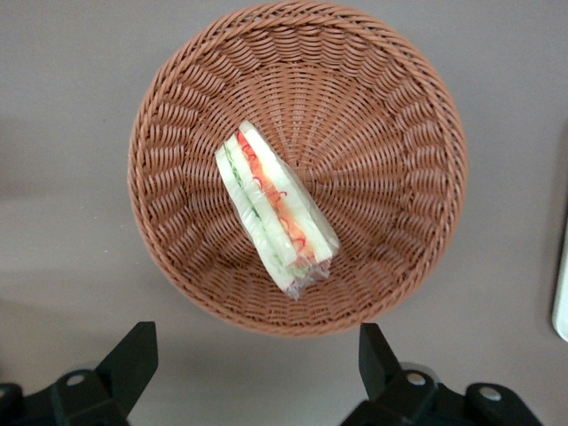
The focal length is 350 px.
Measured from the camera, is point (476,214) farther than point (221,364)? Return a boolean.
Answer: False
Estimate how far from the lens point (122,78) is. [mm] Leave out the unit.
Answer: 326
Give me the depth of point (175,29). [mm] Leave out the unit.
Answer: 313
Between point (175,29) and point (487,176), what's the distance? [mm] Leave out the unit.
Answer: 332
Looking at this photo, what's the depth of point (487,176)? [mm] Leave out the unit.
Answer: 343
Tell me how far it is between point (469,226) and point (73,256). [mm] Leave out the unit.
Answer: 427
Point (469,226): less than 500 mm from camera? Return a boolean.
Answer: True
